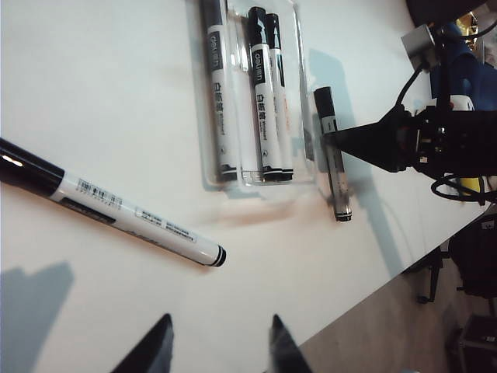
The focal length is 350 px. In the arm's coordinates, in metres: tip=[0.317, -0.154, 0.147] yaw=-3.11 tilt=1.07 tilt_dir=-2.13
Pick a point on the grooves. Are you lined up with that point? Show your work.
Grooves: pixel (242, 116)
Where the gripper would land if lowered straight down: (65, 313)
Gap right in the image ~ 0.091 m
Gap up in the image ~ 0.137 m
Image right, in the arm's axes = (cos(yaw), sin(yaw)) = (cos(-3.11), sin(-3.11)) = (-1.000, -0.032)
Image up, in the arm's axes = (-sin(yaw), cos(yaw)) = (0.032, -1.000)
Move = gap right * image right + gap up * image up = 0.091 * (-1.000, -0.032) + 0.137 * (0.032, -1.000) = (-0.087, -0.140) m
New position = tip + move = (0.317, -0.154) + (-0.087, -0.140) = (0.230, -0.294) m
Length of the move = sqrt((-0.087)**2 + (-0.140)**2) = 0.165 m
Lined up (within 0.02 m)? 0.165 >= 0.02, so no
